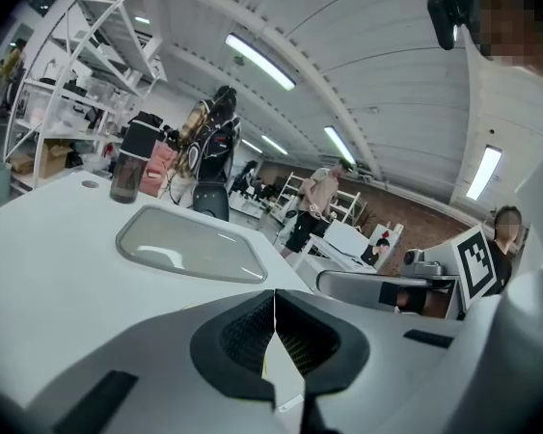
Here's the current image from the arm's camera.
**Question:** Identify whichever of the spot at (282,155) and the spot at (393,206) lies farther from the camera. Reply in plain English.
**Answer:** The spot at (282,155) is deeper.

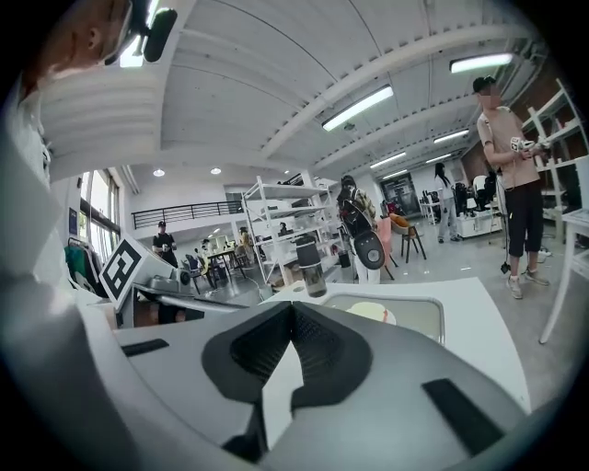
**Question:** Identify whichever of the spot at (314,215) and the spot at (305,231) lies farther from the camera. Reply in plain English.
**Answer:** The spot at (314,215) is deeper.

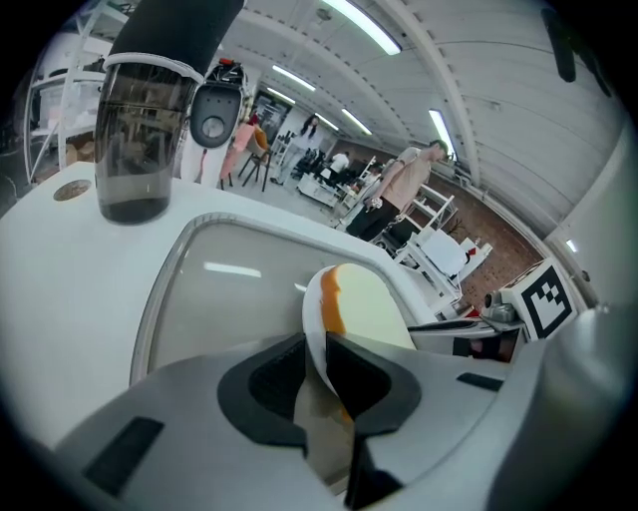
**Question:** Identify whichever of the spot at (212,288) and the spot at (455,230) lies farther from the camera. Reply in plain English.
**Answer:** The spot at (455,230) is deeper.

